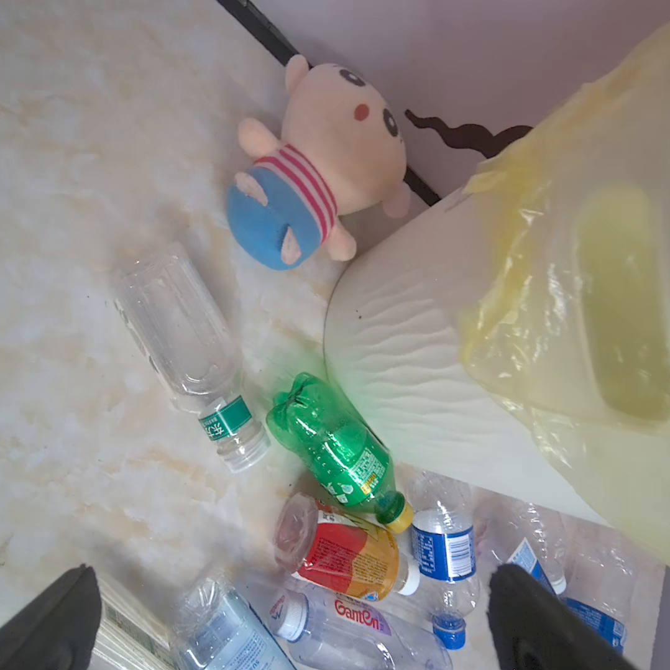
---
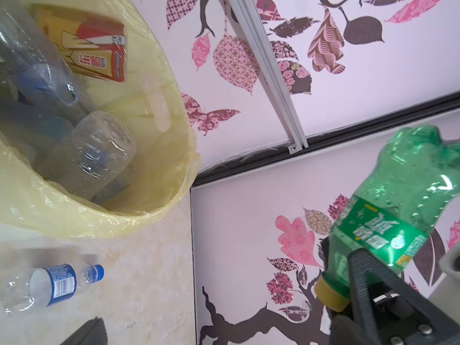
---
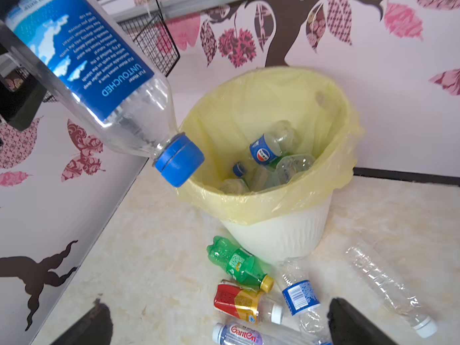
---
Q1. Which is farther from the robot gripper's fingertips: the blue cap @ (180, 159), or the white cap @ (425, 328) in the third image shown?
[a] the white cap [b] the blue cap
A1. a

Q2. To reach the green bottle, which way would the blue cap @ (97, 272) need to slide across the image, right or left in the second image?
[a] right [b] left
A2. a

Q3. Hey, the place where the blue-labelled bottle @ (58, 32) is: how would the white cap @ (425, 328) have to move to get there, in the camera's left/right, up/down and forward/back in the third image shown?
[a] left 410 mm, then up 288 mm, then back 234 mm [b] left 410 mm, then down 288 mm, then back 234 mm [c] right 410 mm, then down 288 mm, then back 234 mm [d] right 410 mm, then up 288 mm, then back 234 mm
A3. a

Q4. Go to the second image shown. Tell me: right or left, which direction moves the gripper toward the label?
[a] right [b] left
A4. b

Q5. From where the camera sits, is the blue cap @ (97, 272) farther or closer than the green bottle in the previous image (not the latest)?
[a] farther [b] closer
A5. a

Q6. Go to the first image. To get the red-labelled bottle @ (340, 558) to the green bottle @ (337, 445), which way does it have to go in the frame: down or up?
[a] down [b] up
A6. b

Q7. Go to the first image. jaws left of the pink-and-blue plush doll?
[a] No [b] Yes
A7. b

